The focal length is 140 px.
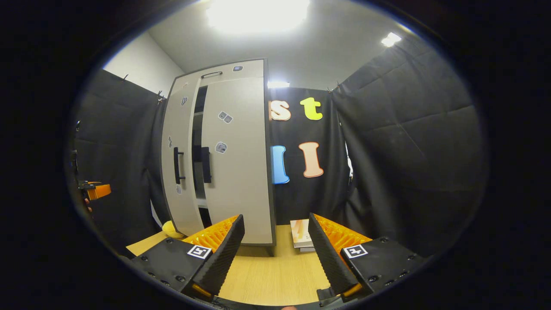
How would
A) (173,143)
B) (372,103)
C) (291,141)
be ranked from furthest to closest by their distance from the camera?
(291,141) → (372,103) → (173,143)

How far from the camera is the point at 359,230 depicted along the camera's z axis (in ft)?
2.474

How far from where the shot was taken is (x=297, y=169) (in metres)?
0.967

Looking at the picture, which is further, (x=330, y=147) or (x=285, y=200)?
(x=330, y=147)

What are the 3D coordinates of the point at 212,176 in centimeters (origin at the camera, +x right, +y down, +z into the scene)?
(-22.3, 7.1, 43.9)

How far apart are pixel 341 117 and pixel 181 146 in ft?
3.777

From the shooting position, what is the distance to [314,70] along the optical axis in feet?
4.197

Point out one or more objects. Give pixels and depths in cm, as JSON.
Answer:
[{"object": "black handle", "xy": [177, 165], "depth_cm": 42.9}]

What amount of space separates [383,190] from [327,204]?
45.3cm

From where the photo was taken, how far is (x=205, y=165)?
16.94 inches

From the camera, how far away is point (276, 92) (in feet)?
3.583

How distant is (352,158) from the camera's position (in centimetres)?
95.9

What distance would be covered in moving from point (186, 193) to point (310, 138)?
3.007 ft

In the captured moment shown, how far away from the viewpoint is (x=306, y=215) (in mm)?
929

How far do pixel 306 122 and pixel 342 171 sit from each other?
0.531 metres

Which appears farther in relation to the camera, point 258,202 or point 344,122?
point 344,122

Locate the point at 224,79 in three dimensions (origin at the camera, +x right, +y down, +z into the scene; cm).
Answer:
(-22.4, -39.3, 47.9)

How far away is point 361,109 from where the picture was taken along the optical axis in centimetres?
77.6
